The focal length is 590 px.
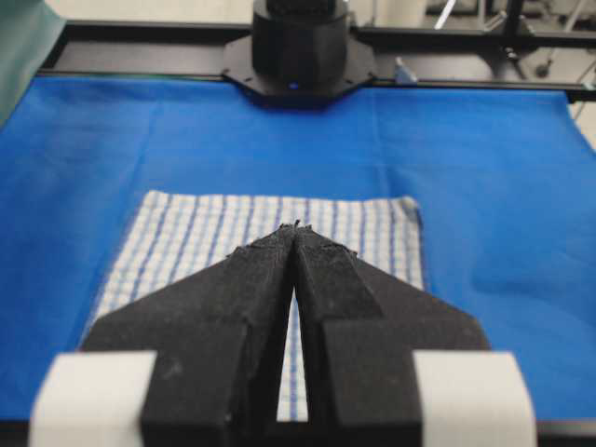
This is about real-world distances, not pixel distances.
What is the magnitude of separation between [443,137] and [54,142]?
44.7 centimetres

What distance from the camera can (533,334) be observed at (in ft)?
0.31

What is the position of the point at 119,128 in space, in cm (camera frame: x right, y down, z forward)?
(-19.4, -10.6, 68.6)

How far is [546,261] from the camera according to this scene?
54.5cm

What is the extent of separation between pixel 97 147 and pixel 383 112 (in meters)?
0.34

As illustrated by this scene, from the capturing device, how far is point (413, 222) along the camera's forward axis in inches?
22.71

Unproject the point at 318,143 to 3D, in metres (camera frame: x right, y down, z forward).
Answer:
(0.036, -0.087, 0.678)

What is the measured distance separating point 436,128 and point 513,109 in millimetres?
112

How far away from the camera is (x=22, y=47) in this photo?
0.66 metres

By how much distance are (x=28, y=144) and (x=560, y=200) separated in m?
0.58

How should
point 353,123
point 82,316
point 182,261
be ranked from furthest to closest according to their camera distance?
point 353,123, point 182,261, point 82,316

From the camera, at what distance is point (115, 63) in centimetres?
77.4

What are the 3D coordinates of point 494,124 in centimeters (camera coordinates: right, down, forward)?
(25.4, -11.7, 72.6)

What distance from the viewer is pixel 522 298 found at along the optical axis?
0.338ft

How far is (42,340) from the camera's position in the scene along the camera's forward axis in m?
0.10

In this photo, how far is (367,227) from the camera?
0.57 meters

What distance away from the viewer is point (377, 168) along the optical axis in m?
0.65

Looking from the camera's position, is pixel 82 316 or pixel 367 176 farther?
pixel 367 176

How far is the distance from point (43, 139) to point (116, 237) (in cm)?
19.6

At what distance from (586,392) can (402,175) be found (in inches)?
22.13

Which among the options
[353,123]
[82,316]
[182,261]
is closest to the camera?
[82,316]

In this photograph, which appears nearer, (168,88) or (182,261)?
(182,261)
